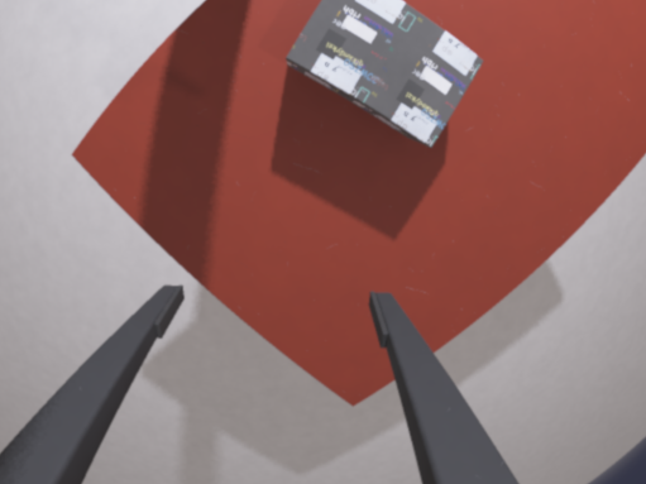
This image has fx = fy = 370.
**Question:** How far away does the box at (384, 57) sit from the point where this was shot?
(A) 11.9in
(B) 20.4in
(C) 34.9in
**Answer:** (A) 11.9in

**Question:** How far away does the point at (30, 310) sit from the point where this was shot?
(A) 52.7in
(B) 100.9in
**Answer:** (A) 52.7in

**Question:** How far away does the point at (192, 401) sit from the point where this was shot?
(A) 62.2in
(B) 35.2in
**Answer:** (A) 62.2in

**Question:** How far away does the point at (458, 148) sit from the point where this was shot?
(A) 16.7in
(B) 5.4in
(C) 9.5in
(D) 3.1in
**Answer:** (A) 16.7in

**Question:** How far away does the point at (391, 435) sit from the point where this was shot?
(A) 69.8in
(B) 99.4in
**Answer:** (A) 69.8in

**Question:** How far away does the point at (243, 386) sit from the point where this was shot?
(A) 29.6in
(B) 126.1in
(C) 14.3in
(D) 61.1in
**Answer:** (D) 61.1in

**Question:** Is the point at (583, 216) more than 9.8in from where the picture was taken?
(A) Yes
(B) No
**Answer:** (A) Yes

**Question:** From the camera's point of view, is the point at (615, 145) more than 7.2in away?
(A) Yes
(B) No
**Answer:** (A) Yes

